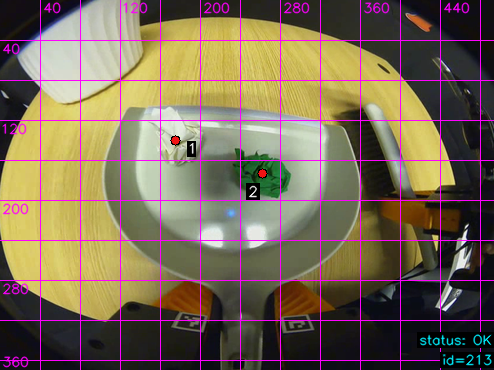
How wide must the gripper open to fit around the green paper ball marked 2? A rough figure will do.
About 0.05 m.

